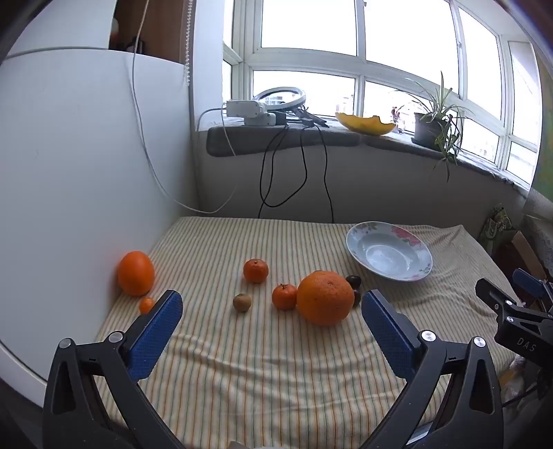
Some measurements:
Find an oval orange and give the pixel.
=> x=136, y=273
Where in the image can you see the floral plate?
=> x=356, y=238
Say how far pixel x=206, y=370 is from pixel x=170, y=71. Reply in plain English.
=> It comes to 0.565 meters.
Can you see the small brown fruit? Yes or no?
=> Yes.
